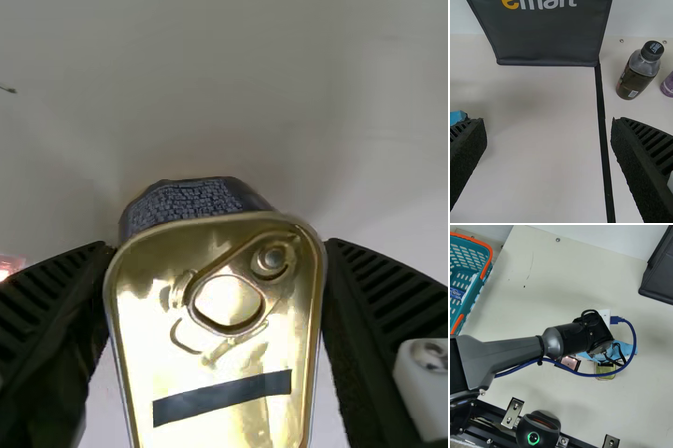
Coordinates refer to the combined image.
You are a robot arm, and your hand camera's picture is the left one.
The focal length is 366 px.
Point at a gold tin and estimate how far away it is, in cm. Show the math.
Position in the image: (224, 358)
Edge pixels: (110, 329), (317, 329)
Apparent size = 317 - 110 = 207 px
Actual size ≈ 5.5 cm
Depth = focal length × actual size / apparent size = 366 × 5.5 / 207 = 9.7 cm
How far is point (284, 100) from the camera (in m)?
0.119
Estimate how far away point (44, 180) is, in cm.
11.2
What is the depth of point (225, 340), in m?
0.096
